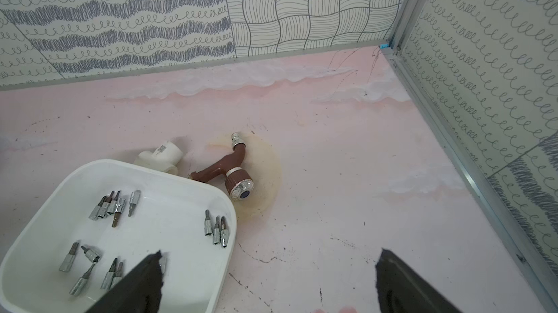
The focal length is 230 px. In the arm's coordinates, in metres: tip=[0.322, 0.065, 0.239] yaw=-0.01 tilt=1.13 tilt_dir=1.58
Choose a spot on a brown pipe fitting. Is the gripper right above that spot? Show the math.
Brown pipe fitting: at (239, 183)
Going straight down, the gripper lands at: (276, 304)
Error right in the picture ≈ -0.049 m
Error up in the picture ≈ 0.127 m
Picture right, in the arm's axes = (cos(yaw), sin(yaw)) = (cos(-0.01), sin(-0.01)) = (1.000, -0.010)
Picture up, in the arm's axes = (-sin(yaw), cos(yaw)) = (0.010, 1.000)
Move = error right * picture right + error up * picture up = -0.049 * (1.000, -0.010) + 0.127 * (0.010, 1.000) = (-0.048, 0.127) m
Target = tip + move = (0.322, 0.065) + (-0.048, 0.127) = (0.274, 0.192) m
Length of the move = sqrt((-0.048)^2 + 0.127^2) = 0.136 m
Lined up (within 0.02 m)? 0.136 >= 0.02, so no
